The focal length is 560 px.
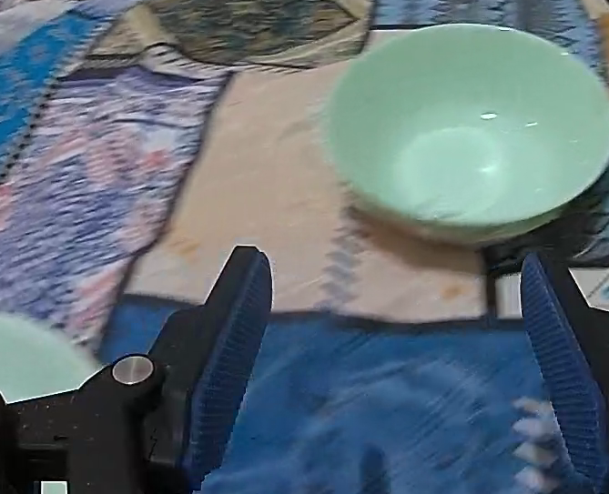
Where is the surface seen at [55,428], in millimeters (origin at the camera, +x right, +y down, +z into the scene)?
(-37, 28, 76)

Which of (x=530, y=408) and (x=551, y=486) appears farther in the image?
(x=530, y=408)

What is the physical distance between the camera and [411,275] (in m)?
0.24

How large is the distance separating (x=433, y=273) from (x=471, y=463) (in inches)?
3.44

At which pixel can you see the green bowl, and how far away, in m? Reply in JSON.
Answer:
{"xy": [471, 132], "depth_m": 0.296}

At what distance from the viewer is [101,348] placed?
0.24 meters

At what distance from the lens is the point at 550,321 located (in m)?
0.09

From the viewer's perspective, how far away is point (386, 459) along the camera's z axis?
196 mm

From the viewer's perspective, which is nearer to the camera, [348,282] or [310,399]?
[310,399]

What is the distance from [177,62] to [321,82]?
0.13 meters

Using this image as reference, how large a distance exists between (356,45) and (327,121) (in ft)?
0.59

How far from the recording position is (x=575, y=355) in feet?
0.27

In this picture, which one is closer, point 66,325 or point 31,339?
point 31,339

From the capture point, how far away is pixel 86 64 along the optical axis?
0.42 meters

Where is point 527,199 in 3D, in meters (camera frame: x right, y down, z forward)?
(0.107, -0.021, 0.255)

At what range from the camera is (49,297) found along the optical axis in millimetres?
259

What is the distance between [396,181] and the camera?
0.941ft

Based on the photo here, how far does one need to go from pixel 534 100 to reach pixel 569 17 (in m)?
0.15
